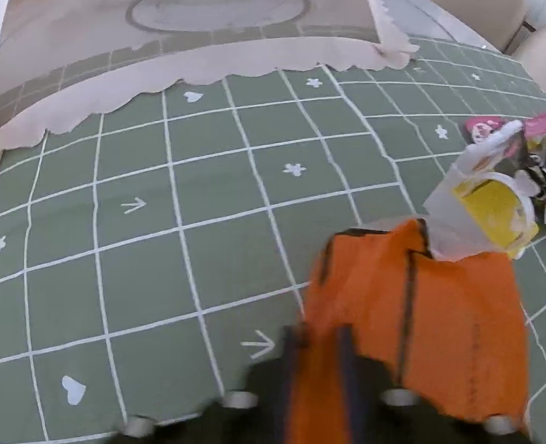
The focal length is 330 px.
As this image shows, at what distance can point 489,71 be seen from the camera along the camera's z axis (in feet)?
1.168

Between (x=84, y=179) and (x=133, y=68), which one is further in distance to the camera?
(x=133, y=68)

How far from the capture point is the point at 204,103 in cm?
23.5

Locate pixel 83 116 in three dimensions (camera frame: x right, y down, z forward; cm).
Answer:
(-15.0, -8.6, 22.1)

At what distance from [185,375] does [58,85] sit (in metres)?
0.274

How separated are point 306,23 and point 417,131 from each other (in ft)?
0.648

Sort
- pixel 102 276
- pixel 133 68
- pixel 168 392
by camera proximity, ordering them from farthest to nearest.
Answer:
pixel 133 68 > pixel 102 276 > pixel 168 392

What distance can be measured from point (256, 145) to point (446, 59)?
11.98 inches

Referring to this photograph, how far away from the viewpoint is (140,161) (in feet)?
0.657

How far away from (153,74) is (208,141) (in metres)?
0.096

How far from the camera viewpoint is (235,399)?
0.259 feet

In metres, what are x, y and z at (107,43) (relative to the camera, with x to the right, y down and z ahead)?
(-0.182, -0.194, 0.288)

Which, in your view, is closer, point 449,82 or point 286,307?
point 286,307

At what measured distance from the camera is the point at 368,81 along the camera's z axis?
277mm

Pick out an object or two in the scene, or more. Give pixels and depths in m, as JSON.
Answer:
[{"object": "orange packet", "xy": [425, 344], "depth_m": 0.116}]

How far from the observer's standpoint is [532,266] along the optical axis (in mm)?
189

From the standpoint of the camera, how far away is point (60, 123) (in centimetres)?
21.4

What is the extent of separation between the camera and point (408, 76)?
0.974 ft
